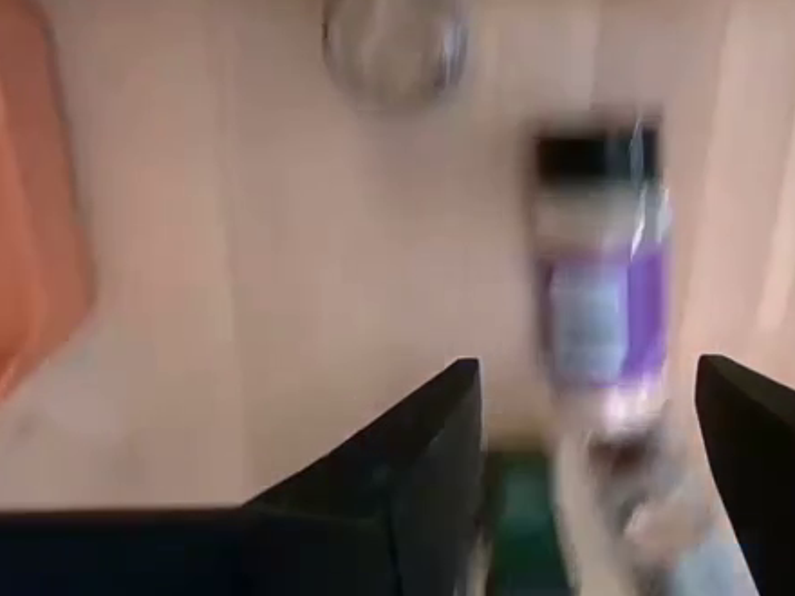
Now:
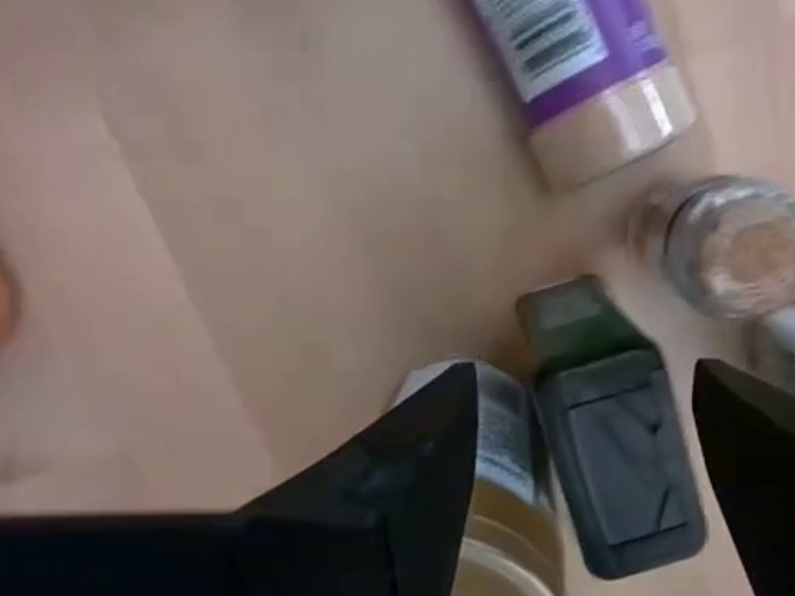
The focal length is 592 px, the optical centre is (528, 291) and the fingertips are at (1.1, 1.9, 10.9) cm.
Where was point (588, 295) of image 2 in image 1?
[539, 502]
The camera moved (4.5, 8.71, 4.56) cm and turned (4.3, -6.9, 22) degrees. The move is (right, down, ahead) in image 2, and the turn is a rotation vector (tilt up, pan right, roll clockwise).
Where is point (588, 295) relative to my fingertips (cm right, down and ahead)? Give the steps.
Match in image 1: (539, 502)
Lens distortion: small
Corrected for the turn = (539, 502) rotated by (-4.3, 6.9, -22) degrees = (702, 522)
Parallax in y = 522 − 295 = 227 px
Pixels from centre = 522 − 291 = 231 px
Depth = (focal length × move down − pixels from centre × move ahead) / parallax = (592 × 8.71 − 231 × 4.56) / 227 = (5156.32 − 1053.36) / 227 = 4102.96 / 227 = 18.1 cm
Right of the camera = (x − centre x) × depth / focal length = (588 − 528) × 18.1 / 592 = 1.8 cm
Down from the camera = (y − centre y) × depth / focal length = (295 − 291) × 18.1 / 592 = 0.1 cm
From the fingertips = (right, down, depth) − fingertips = (1.8, 0.1, 18.1) − (1.1, 1.9, 10.9) = (0.7, -1.8, 7.2) cm
Would the fingertips close on that exact spot? no
